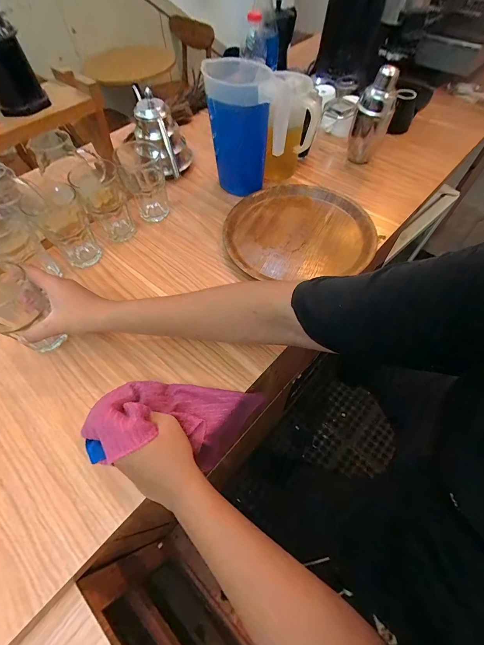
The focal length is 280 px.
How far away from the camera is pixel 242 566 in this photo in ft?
0.866

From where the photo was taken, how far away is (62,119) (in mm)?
519

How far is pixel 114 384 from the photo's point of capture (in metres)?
0.427

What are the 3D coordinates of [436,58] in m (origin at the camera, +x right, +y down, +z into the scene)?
(0.533, -0.725, 0.818)

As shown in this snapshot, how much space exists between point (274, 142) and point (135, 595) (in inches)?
31.94

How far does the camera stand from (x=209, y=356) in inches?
17.74

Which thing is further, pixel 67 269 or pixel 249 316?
pixel 67 269

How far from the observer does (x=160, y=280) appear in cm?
53.7

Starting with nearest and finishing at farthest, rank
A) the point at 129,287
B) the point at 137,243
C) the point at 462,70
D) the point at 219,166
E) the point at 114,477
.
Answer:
1. the point at 114,477
2. the point at 129,287
3. the point at 137,243
4. the point at 219,166
5. the point at 462,70

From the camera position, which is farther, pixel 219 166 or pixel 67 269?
pixel 219 166

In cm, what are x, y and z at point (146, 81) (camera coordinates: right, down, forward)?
(-63.1, -158.1, 192.0)

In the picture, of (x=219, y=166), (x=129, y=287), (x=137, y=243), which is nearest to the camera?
(x=129, y=287)

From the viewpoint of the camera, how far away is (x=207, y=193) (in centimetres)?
67.4

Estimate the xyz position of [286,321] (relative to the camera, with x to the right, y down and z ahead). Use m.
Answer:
(0.056, 0.000, 0.360)

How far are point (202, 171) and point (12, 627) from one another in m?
0.842

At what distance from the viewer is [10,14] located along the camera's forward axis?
1.770 metres

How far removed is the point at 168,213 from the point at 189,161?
0.623 ft

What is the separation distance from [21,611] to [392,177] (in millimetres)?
962

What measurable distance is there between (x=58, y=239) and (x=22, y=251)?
0.192 feet

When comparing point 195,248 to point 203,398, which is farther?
point 195,248

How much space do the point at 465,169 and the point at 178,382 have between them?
52.36 inches

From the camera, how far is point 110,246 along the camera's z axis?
1.924ft

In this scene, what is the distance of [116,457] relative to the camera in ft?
0.999
